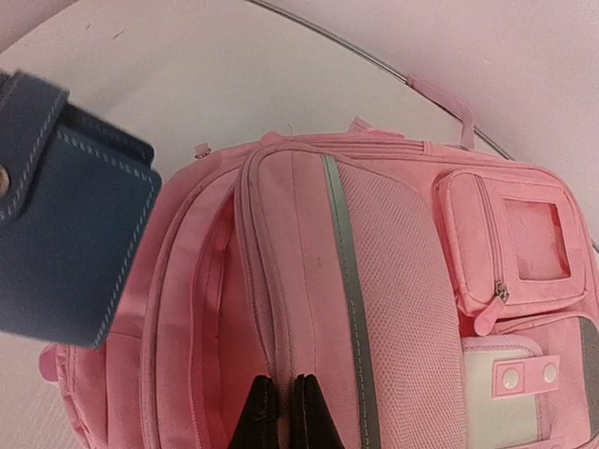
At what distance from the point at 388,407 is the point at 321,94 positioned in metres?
0.34

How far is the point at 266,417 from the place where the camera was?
0.07 m

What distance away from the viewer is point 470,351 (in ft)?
0.58

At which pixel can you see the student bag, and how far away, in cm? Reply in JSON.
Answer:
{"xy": [310, 271], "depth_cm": 13.6}

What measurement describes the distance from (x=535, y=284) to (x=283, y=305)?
20.5 cm

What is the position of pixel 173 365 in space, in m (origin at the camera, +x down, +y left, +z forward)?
(0.066, 0.056, 0.135)

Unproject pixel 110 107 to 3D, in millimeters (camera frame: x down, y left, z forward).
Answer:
(-130, 200, 301)

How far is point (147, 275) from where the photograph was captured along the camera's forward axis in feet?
0.58

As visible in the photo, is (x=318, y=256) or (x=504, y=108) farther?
(x=504, y=108)

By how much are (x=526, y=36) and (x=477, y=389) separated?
16.87 inches

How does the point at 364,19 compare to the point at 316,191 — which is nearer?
the point at 316,191

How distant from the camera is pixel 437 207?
0.700ft

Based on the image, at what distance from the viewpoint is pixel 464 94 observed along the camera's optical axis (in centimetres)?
42.6

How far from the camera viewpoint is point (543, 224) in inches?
8.67

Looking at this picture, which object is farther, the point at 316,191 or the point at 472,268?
the point at 472,268

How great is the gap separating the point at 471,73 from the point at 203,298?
469 millimetres

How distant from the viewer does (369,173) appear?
18.8 cm

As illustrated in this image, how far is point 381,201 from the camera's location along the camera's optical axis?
17.8 cm
